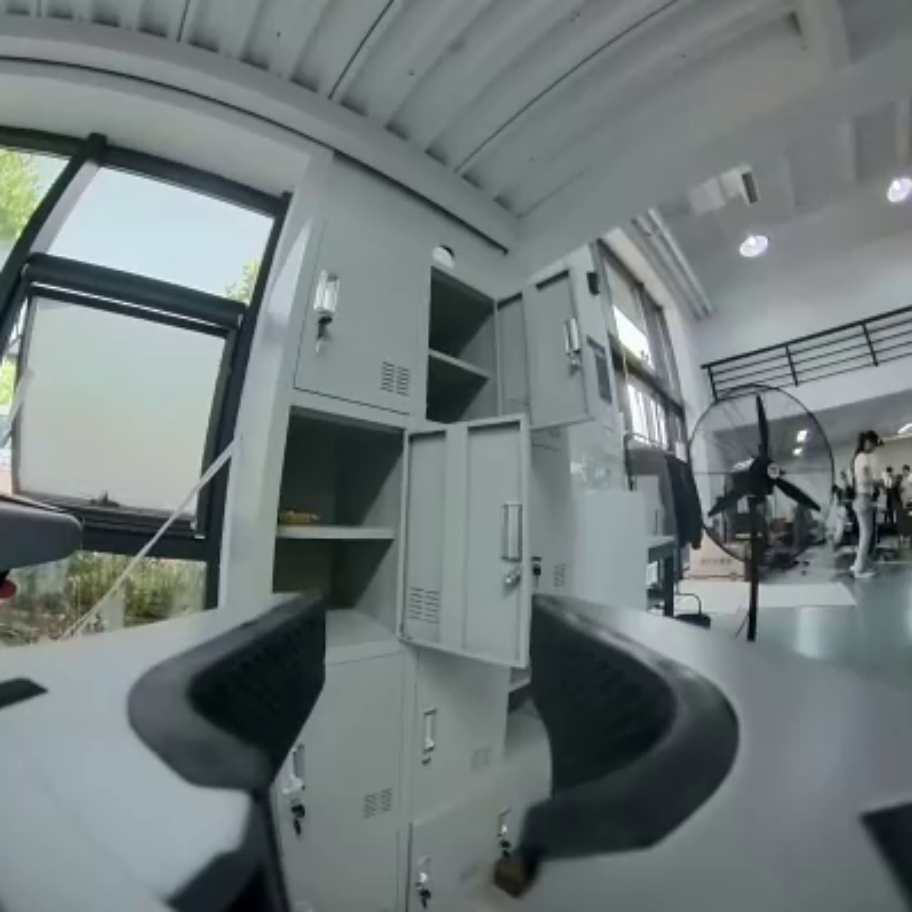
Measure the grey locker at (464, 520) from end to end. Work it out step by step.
Real size ≈ 40.7 cm
Edges: (464, 425), (464, 654)
Size in pixels = 654 - 425 = 229 px
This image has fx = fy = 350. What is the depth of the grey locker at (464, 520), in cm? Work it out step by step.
Distance = focal length × real size / size in pixels = 350 × 40.7 / 229 = 62.2 cm
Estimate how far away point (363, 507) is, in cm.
82.7
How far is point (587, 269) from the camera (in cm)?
246.5
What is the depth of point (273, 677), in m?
0.078
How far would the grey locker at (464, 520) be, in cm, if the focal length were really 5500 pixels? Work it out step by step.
Distance = focal length × real size / size in pixels = 5500 × 40.7 / 229 = 977.5 cm
